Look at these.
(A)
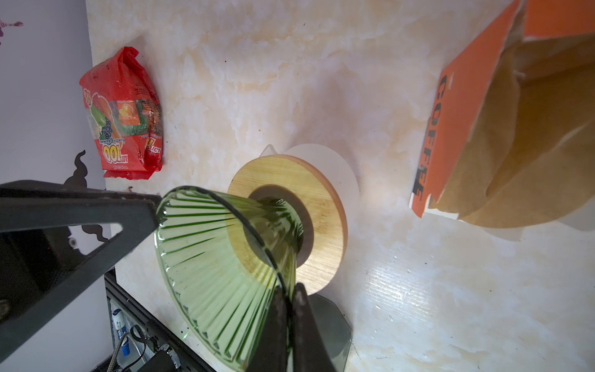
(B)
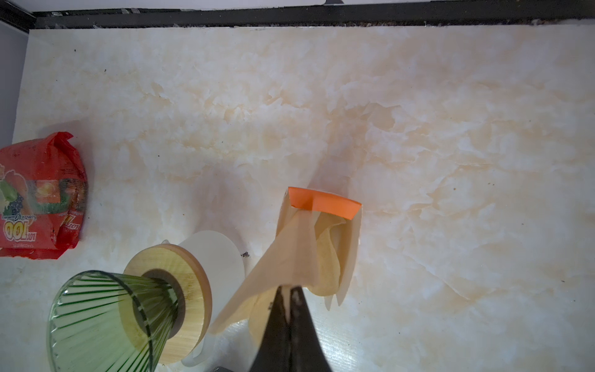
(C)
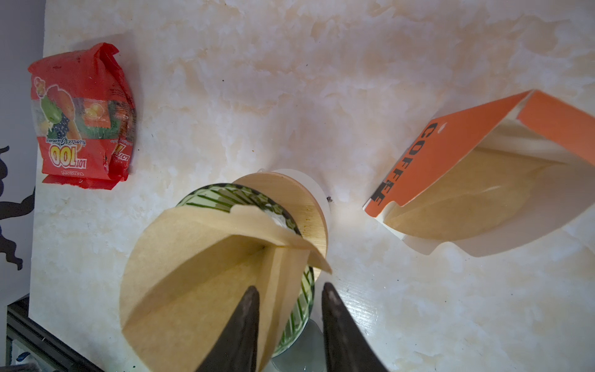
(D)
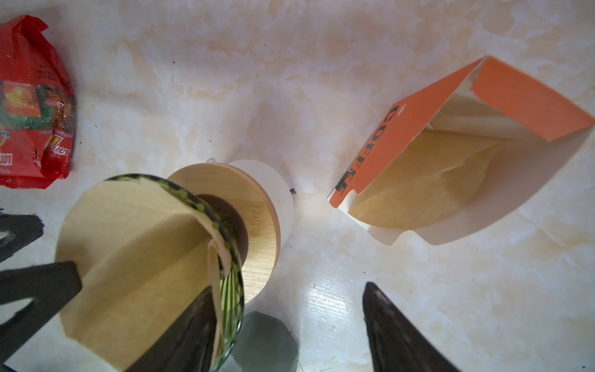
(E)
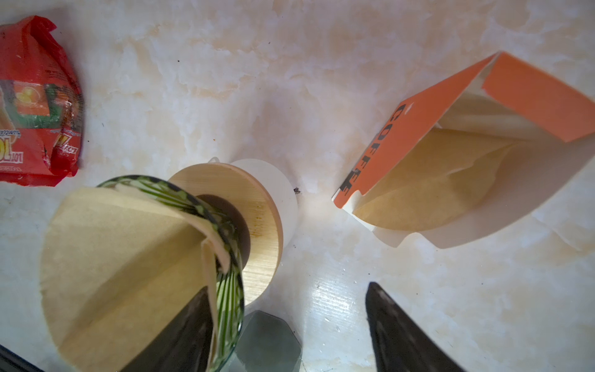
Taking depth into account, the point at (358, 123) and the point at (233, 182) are 0.138 meters apart.
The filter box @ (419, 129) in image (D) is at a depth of 0.106 meters.
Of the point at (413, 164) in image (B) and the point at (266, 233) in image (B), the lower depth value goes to the point at (413, 164) in image (B).
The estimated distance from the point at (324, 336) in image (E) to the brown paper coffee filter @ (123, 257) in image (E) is 0.225 meters.
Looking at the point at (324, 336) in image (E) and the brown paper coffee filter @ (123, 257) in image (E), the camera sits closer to the brown paper coffee filter @ (123, 257) in image (E).
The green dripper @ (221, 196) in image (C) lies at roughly 0.113 meters from the camera.
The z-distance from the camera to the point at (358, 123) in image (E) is 0.208 meters.
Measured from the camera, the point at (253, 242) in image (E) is 0.139 meters away.
